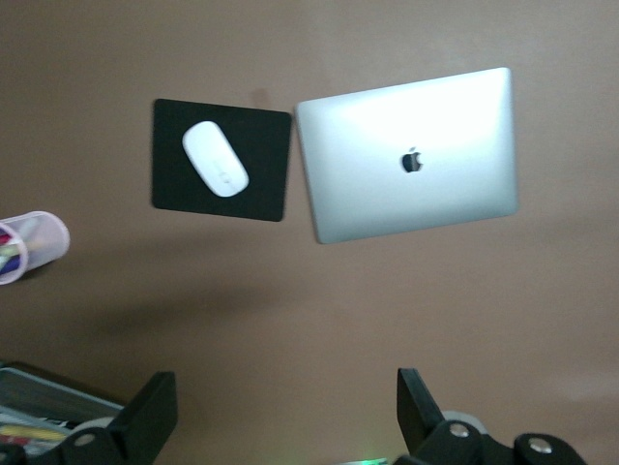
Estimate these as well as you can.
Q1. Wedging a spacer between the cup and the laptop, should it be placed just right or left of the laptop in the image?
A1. left

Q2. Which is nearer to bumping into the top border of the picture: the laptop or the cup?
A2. the laptop

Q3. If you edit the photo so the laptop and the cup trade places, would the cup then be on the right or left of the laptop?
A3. right

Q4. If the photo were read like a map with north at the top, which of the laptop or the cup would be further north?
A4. the laptop

